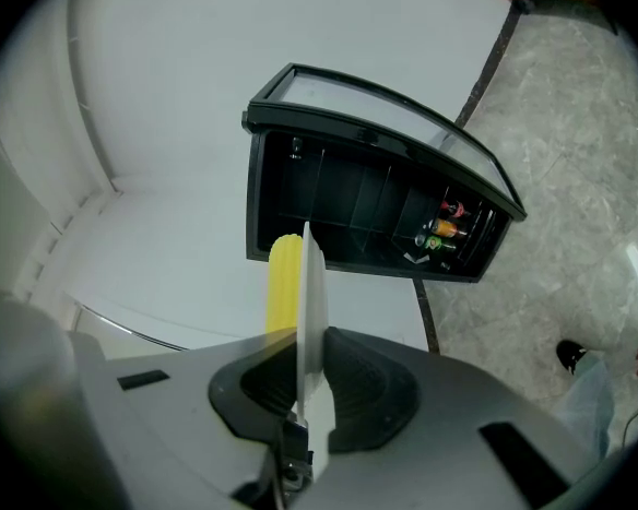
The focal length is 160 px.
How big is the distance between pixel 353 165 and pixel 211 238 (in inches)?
35.08

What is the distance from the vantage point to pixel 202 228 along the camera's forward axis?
36.51 inches

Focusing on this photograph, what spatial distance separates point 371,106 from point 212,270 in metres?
1.033

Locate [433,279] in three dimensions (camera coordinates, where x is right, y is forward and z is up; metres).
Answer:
(0.461, 0.585, -0.100)

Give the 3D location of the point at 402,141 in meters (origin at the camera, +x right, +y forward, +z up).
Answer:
(0.180, 0.289, 0.245)

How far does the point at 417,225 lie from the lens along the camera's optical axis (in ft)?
2.498

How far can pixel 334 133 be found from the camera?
0.959ft

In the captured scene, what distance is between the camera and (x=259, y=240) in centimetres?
46.6

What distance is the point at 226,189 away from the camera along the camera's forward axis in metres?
1.024

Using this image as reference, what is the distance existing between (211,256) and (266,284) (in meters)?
0.367

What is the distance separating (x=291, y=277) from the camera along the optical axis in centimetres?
13.9

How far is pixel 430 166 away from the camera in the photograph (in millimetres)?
331

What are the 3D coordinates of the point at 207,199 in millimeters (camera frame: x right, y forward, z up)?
(-825, 1046, 404)

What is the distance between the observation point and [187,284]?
2.421ft

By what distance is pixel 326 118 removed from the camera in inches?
10.44

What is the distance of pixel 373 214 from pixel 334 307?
513 millimetres

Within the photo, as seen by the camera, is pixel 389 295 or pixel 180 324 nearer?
pixel 180 324

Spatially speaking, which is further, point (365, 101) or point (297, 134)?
point (365, 101)

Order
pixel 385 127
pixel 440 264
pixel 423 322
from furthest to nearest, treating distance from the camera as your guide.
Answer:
1. pixel 423 322
2. pixel 440 264
3. pixel 385 127

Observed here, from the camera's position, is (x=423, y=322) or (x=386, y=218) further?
(x=423, y=322)

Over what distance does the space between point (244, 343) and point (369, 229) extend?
0.753 m

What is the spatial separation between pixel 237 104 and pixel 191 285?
1.025 metres

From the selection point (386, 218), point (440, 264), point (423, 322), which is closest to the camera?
point (440, 264)
